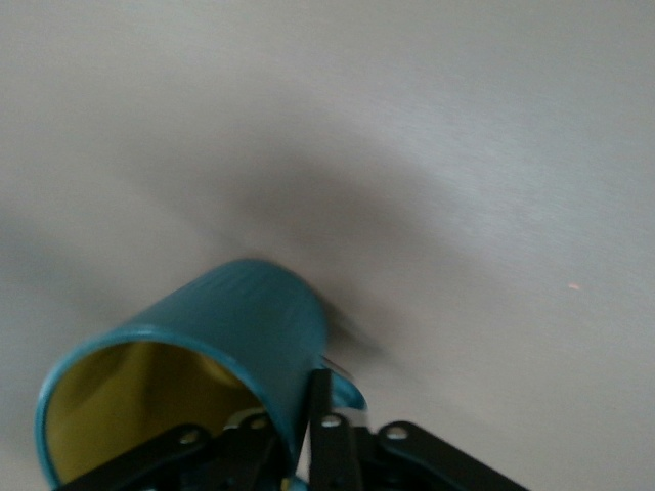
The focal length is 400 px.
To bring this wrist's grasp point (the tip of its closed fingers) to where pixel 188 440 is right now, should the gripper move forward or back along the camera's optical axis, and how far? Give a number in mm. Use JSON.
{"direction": "back", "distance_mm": 56}

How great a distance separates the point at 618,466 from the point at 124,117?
0.290 meters

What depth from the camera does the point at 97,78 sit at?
0.188 meters

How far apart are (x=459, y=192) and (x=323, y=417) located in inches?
4.35

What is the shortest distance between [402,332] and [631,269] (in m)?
0.103

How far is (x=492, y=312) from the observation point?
0.598ft

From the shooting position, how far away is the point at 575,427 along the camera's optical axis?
0.613 feet

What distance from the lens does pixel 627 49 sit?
0.155 m

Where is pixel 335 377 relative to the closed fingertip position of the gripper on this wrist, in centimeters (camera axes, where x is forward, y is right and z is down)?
(3.0, 1.3, 0.4)

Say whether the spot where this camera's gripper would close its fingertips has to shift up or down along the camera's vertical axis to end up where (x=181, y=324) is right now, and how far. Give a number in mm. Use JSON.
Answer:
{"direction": "up", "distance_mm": 35}

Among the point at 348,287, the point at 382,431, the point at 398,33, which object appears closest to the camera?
the point at 382,431

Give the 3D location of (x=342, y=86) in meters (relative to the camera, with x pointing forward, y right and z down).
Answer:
(0.173, 0.005, -0.070)

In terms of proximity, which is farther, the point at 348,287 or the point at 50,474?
the point at 348,287

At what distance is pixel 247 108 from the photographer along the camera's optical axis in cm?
18.1

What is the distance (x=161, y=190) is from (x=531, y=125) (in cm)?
17.2

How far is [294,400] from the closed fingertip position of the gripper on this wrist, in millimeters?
38

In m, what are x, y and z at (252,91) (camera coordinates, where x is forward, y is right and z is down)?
(0.179, -0.035, -0.071)

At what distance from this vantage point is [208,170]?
18.8 cm

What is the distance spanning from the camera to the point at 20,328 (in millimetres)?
221

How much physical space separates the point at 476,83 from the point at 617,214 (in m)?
0.082

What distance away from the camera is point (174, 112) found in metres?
0.185

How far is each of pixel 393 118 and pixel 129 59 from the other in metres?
0.126

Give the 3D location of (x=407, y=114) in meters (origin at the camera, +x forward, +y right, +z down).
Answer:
(0.171, 0.034, -0.058)

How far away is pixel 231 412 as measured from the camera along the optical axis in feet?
0.641

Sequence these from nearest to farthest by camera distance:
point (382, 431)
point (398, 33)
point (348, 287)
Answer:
point (382, 431)
point (398, 33)
point (348, 287)

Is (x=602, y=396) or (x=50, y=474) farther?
(x=602, y=396)

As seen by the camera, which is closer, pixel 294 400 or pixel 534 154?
pixel 294 400
